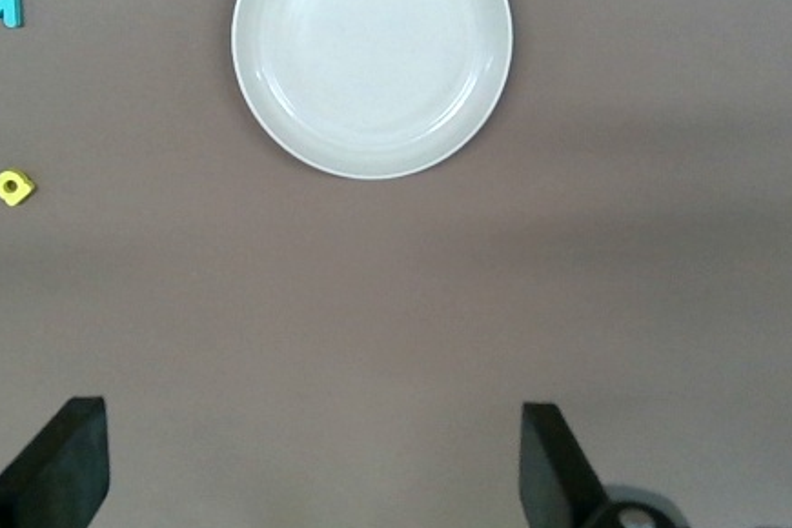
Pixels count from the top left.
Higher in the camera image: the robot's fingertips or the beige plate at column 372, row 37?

In the camera image, the beige plate at column 372, row 37 appears higher than the robot's fingertips.

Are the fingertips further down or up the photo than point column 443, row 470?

In the photo, the fingertips appear further up.

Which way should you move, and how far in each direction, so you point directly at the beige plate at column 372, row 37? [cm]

Adjust 1.8 centimeters to the right and 10.9 centimeters up.

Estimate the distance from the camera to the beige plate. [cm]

The camera is 51.8 centimeters from the beige plate.

